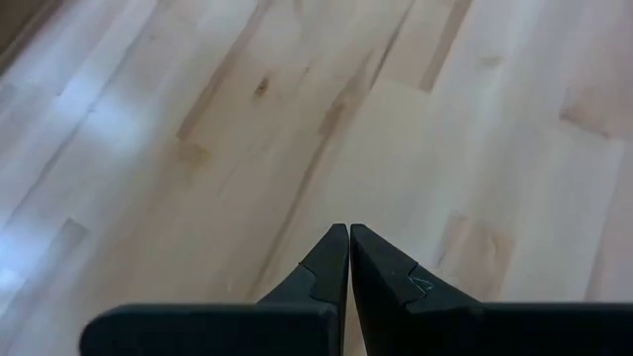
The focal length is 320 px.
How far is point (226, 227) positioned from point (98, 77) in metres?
0.198

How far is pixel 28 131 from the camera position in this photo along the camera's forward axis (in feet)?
0.936

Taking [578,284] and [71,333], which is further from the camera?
[71,333]

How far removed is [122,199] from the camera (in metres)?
0.252

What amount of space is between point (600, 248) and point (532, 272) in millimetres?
44

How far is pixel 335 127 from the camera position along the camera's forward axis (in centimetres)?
24.5

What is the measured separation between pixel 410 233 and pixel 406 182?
0.036 meters

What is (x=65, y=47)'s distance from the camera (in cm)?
31.0

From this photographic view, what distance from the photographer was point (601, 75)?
0.228m

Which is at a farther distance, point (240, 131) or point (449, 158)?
point (240, 131)

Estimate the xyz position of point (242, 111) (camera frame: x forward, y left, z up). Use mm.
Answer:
(261, 62, 57)

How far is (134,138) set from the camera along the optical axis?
0.268m

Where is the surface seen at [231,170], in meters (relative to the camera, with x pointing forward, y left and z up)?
(0.246, 0.067, 0.008)

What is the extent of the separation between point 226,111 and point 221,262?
121mm

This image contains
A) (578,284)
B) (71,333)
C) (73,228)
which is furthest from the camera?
(73,228)

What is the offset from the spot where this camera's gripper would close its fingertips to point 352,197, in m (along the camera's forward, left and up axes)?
(0.118, -0.013, 0.008)

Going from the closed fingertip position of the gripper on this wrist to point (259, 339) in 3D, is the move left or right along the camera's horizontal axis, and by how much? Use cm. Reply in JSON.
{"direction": "left", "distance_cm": 1.7}

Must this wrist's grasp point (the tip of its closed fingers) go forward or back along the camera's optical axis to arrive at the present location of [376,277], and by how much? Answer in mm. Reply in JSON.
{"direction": "back", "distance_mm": 38}

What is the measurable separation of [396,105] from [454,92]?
0.146ft

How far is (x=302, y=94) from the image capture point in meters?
0.258

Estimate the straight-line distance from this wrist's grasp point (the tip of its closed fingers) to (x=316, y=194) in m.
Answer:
0.123

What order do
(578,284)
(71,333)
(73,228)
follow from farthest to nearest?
(73,228) > (71,333) > (578,284)

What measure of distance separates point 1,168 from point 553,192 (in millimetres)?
437

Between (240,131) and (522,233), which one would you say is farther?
(240,131)

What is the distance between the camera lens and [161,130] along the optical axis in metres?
0.266

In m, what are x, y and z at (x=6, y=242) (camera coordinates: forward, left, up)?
(0.254, 0.251, -0.050)

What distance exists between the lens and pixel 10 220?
260mm
